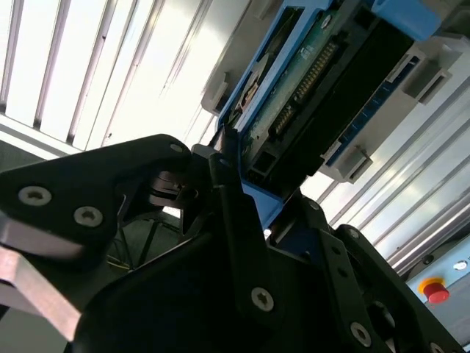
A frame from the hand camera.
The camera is 32.6 centimetres above the work surface.
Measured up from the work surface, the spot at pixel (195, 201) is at 23.5 centimetres.
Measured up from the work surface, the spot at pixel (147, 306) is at 28.9 centimetres.
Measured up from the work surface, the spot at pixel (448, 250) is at 3.1 centimetres.
